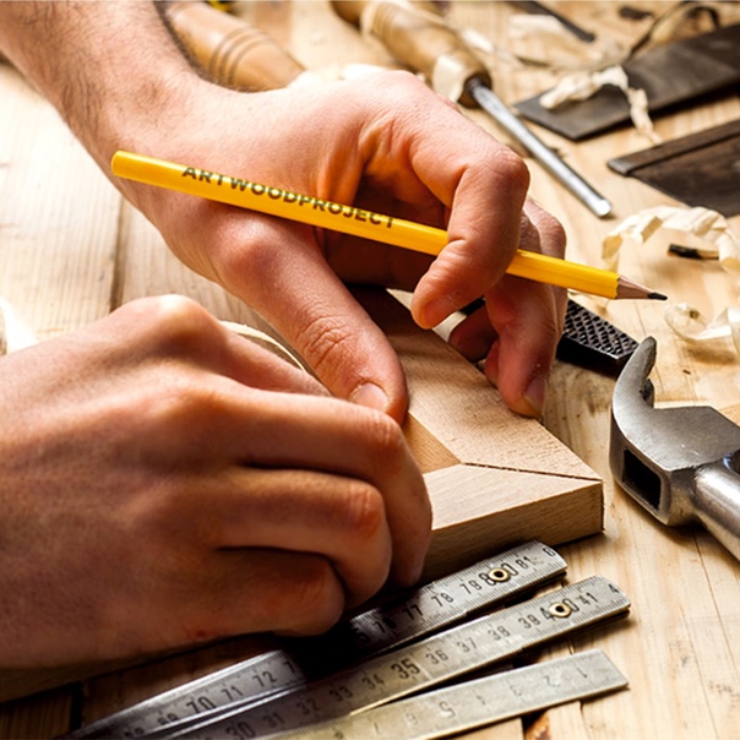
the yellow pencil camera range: 47 centimetres.
